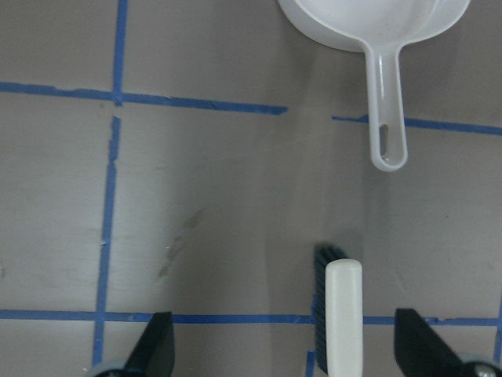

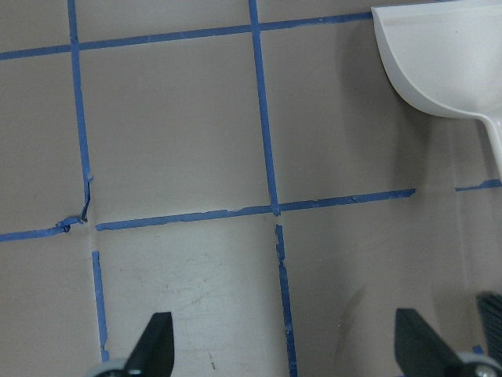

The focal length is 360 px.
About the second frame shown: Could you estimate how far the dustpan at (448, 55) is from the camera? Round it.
0.48 m
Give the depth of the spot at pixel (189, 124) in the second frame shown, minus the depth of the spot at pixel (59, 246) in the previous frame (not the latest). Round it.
0.09 m
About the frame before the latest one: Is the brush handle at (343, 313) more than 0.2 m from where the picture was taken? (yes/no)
yes
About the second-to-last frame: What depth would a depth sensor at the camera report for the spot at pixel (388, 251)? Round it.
0.43 m
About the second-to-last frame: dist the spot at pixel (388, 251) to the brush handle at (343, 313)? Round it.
0.10 m
